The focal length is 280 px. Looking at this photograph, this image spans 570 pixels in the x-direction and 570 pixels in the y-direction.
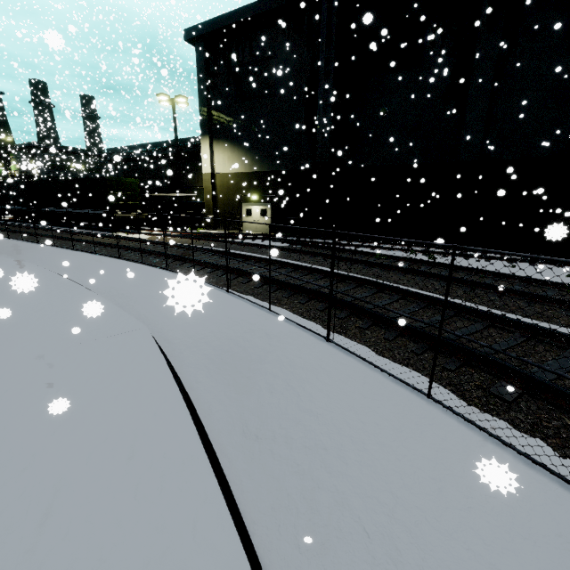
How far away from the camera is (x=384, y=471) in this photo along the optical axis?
2.80 meters

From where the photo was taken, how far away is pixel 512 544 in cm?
222

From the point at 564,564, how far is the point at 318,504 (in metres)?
1.83

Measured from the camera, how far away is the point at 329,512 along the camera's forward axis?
8.29 feet

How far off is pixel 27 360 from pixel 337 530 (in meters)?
4.89

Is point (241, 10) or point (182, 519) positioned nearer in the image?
point (182, 519)

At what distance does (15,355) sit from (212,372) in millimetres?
3032

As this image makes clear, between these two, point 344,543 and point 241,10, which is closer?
point 344,543

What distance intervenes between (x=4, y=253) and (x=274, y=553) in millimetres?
19838

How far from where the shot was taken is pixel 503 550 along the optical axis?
7.14 ft

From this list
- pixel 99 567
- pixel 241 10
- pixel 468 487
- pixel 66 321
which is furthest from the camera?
pixel 241 10

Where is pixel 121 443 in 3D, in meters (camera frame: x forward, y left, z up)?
(2.86, 1.64, -1.60)

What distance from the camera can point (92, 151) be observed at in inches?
2911

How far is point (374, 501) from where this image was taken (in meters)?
2.53

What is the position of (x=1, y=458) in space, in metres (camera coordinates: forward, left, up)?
(2.69, 2.67, -1.63)

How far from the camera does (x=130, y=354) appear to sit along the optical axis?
4.54m

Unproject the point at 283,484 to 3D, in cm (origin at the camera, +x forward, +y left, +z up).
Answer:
(291, 1, -203)

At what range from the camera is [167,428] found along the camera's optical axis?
10.0 feet

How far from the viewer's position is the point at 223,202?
26047mm

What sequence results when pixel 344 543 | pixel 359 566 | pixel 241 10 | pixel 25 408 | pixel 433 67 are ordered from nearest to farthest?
pixel 359 566 → pixel 344 543 → pixel 25 408 → pixel 433 67 → pixel 241 10

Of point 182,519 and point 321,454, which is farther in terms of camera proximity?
point 321,454

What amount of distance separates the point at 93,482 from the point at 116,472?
6.9 inches

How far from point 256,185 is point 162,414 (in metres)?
22.9
